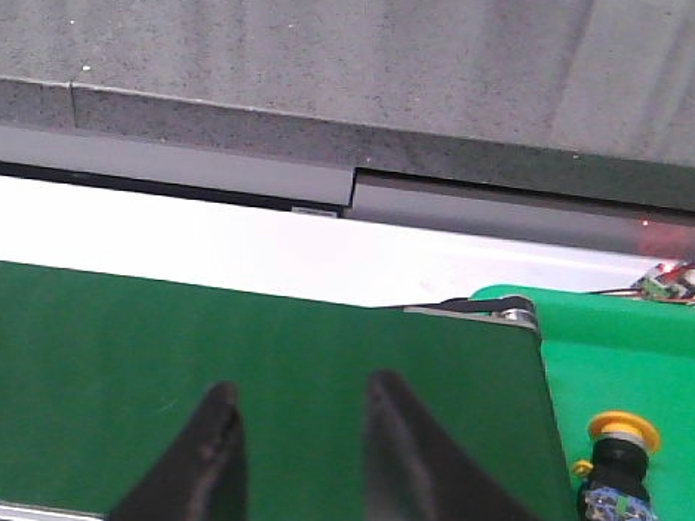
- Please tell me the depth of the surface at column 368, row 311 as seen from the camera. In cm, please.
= 42.2
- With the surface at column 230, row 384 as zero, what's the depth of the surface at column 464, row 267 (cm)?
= 20.4
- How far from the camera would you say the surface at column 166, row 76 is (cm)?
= 55.7
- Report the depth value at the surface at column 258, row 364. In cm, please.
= 38.3
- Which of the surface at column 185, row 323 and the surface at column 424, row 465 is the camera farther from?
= surface at column 185, row 323
